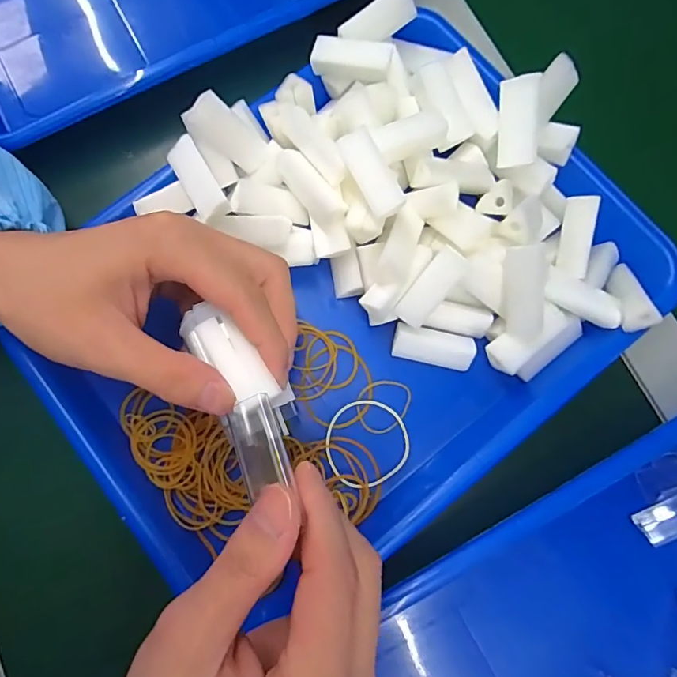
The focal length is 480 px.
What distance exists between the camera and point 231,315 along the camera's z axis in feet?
0.650

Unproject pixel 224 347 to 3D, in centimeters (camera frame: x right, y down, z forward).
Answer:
(-5.0, 0.4, 20.5)

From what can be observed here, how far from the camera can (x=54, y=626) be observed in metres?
0.310

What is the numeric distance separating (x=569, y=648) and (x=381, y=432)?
15.1 cm

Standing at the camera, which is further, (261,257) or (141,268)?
(261,257)

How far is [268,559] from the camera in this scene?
0.511 ft

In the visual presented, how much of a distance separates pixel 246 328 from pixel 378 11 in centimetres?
21.3

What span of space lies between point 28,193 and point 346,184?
17.6 centimetres

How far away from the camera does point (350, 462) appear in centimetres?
27.4

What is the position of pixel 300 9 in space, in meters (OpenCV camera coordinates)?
(-0.026, -0.214, 0.315)

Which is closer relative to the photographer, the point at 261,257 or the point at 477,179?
the point at 261,257

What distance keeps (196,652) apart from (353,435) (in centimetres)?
14.7

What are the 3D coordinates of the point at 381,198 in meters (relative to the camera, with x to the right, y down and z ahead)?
(0.021, -0.072, 0.253)

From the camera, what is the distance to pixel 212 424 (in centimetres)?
26.8

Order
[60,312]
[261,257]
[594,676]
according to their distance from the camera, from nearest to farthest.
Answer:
[60,312], [261,257], [594,676]

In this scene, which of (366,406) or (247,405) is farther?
(366,406)

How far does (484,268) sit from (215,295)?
0.146m

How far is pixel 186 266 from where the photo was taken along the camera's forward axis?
0.193 meters

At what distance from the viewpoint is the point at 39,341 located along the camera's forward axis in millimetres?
196

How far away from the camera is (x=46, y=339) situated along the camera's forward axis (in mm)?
194

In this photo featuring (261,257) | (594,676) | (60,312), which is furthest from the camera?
(594,676)

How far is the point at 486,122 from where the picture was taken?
28.2cm

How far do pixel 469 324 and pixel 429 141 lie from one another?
0.104 m
